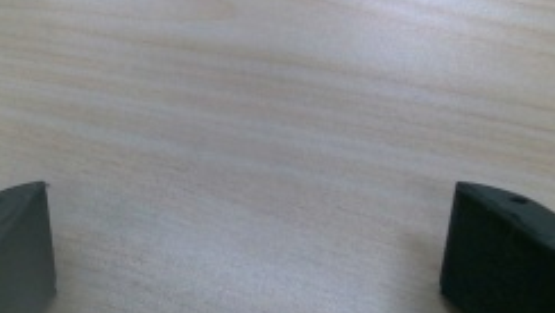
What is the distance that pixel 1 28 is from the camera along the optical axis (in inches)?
5.89

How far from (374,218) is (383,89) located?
0.043m

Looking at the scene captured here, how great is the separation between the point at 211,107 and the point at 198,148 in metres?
0.014

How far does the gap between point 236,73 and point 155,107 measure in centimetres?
2.7

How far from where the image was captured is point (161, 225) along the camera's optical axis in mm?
120

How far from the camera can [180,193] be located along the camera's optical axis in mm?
126

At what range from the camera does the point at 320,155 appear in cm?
13.7

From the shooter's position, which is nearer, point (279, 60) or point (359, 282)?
point (359, 282)

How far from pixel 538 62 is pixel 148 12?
0.400ft

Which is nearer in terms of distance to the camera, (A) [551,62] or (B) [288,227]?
(B) [288,227]

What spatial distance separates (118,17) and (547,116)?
0.433 feet

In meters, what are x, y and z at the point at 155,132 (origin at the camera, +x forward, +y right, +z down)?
(0.135, -0.034, -0.007)

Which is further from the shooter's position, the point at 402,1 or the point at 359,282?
the point at 402,1

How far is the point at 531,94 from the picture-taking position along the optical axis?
0.513ft

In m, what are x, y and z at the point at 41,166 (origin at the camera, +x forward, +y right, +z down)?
(0.125, -0.063, 0.003)

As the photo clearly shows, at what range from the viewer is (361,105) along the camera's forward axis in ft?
0.485

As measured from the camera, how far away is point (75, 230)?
117 millimetres

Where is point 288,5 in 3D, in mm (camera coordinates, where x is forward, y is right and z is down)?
(167, 3, -50)

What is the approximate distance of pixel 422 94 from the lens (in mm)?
152

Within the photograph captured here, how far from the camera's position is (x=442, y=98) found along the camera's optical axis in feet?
0.499

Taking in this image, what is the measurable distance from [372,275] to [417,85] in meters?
0.062
